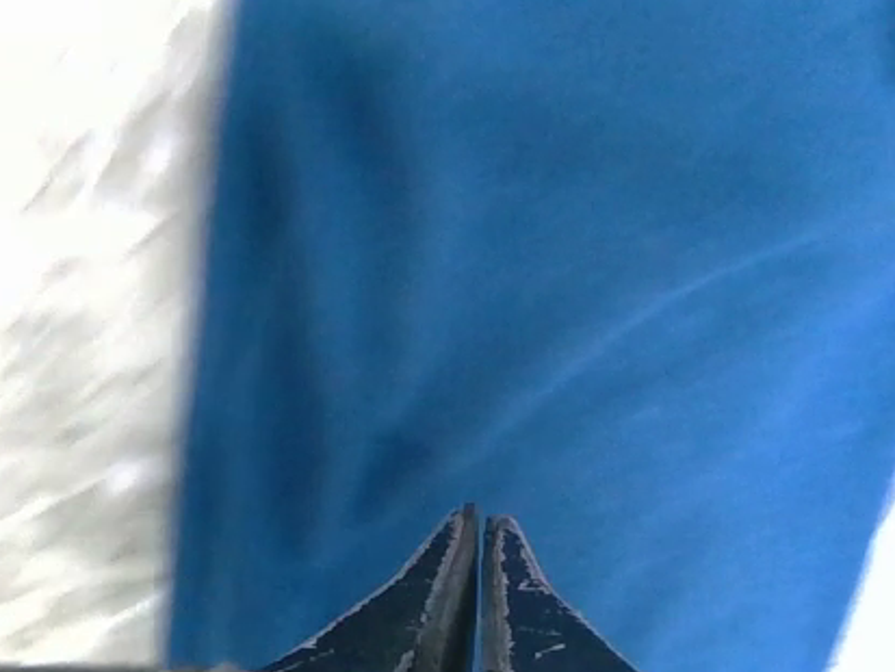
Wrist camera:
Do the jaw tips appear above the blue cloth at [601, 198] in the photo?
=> no
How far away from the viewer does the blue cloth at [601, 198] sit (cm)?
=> 18.6
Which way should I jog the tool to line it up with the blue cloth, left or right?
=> right
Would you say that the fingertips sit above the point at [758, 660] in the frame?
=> yes
